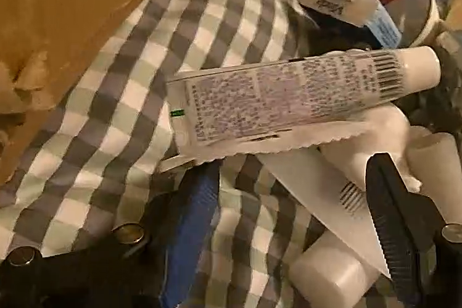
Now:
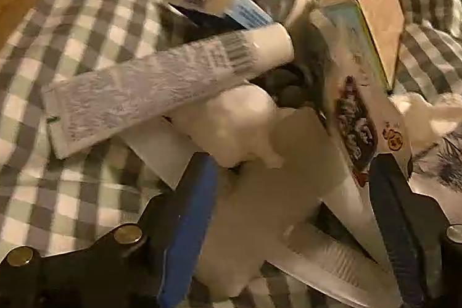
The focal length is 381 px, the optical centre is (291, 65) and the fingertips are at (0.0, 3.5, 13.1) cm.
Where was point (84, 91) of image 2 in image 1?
[217, 89]
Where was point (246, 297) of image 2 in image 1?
out of view
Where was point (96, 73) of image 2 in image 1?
[231, 72]
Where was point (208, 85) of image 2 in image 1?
[353, 105]
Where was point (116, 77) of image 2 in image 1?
[254, 81]
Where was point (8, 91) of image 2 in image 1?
[129, 76]
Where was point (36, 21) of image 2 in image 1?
[159, 2]
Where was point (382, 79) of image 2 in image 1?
out of view
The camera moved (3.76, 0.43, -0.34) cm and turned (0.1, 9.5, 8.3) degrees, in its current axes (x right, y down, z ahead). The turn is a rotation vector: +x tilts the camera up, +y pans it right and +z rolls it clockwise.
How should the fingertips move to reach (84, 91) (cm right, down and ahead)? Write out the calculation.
Match in image 1: (217, 89)
Lens distortion: too large to triangulate
Depth ≈ 14.8 cm
Right of the camera ≈ -9.0 cm
Down from the camera ≈ 1.1 cm
Offset = (right, down, depth) - fingertips = (-9.0, 1.1, 14.8) - (0.0, 3.5, 13.1) = (-9.0, -2.4, 1.7) cm
Would the fingertips close on that exact spot? no
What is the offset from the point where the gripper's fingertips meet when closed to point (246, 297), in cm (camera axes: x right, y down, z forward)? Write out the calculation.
Match in image 1: out of view, so can't triangulate
Depth ≈ 14.8 cm
Right of the camera ≈ -2.0 cm
Down from the camera ≈ 10.5 cm
Offset = (right, down, depth) - fingertips = (-2.0, 10.5, 14.8) - (0.0, 3.5, 13.1) = (-2.0, 7.0, 1.7) cm
Would the fingertips close on that exact spot? no
